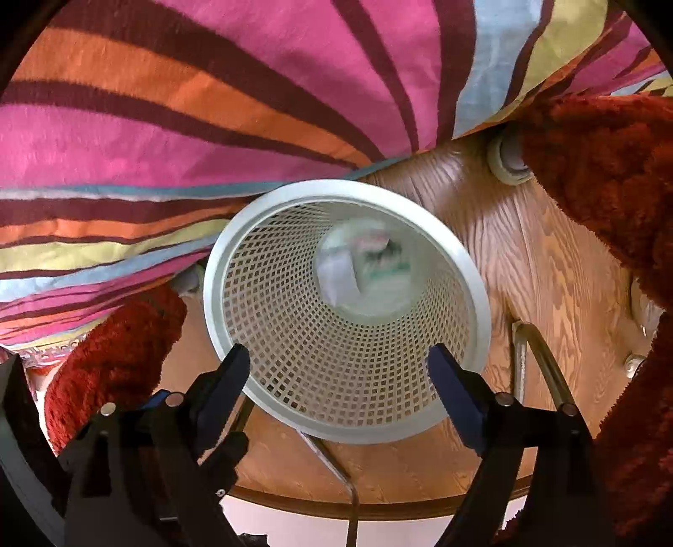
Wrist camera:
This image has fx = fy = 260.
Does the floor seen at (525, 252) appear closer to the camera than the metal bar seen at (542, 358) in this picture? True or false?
False.
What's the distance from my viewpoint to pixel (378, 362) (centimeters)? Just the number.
28.8
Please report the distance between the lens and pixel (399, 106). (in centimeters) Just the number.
9.6
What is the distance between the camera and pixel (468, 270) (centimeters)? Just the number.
14.7
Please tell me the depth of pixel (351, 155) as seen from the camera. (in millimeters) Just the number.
145
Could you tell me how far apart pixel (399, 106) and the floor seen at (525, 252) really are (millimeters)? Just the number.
326
